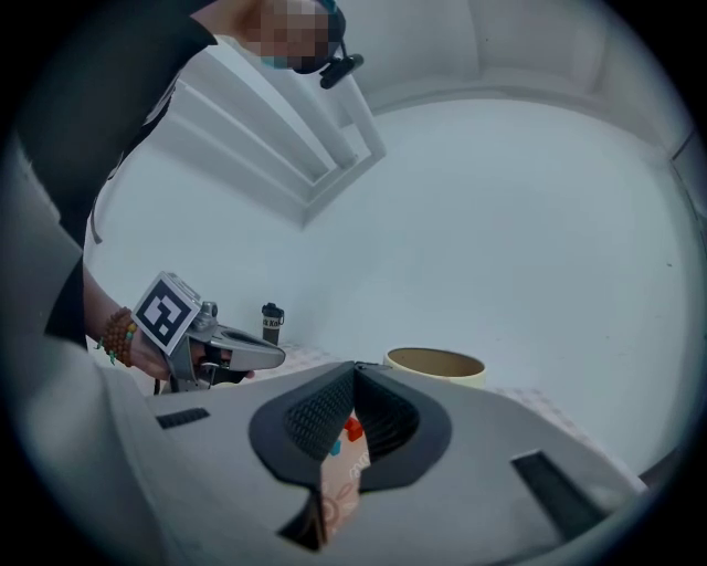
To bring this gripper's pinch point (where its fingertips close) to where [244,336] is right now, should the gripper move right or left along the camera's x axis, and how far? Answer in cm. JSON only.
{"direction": "left", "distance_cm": 16.5}

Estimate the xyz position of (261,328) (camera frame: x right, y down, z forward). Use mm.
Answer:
(-488, 263, 789)

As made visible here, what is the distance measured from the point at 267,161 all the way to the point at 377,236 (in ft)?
2.53

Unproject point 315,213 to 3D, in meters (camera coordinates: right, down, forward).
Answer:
(-0.247, -0.412, 1.002)

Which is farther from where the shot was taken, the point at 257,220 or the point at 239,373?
the point at 257,220

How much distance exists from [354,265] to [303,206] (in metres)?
0.60

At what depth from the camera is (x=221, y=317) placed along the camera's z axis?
2.019 feet

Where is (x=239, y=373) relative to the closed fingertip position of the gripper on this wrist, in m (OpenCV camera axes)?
(-0.160, 0.084, 0.088)

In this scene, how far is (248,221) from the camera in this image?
2.380ft

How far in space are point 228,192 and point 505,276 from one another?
1.22 metres

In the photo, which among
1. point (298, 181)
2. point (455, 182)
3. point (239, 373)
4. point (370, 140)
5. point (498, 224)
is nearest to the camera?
point (239, 373)

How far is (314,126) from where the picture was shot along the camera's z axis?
0.68 metres

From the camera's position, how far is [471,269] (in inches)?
21.66

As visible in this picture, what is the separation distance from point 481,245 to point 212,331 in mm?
788

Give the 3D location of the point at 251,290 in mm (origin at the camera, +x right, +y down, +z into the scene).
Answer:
(-512, 57, 751)

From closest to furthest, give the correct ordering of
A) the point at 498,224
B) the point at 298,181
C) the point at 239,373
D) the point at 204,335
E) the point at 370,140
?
the point at 204,335 → the point at 239,373 → the point at 498,224 → the point at 370,140 → the point at 298,181

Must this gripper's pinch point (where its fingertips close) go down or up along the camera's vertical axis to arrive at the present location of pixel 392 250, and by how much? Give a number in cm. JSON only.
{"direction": "up", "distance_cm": 17.8}

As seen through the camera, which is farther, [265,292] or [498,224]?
[265,292]

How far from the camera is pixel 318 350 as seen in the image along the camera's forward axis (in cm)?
77.0

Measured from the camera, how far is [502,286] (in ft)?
1.59

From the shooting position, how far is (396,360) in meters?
0.32

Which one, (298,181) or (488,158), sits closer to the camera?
(488,158)

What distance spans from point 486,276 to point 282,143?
126.2 centimetres

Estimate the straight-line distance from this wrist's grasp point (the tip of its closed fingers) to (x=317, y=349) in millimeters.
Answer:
765

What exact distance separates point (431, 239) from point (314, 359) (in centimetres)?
70.4

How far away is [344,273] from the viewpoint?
0.81m

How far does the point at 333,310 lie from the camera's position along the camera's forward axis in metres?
0.80
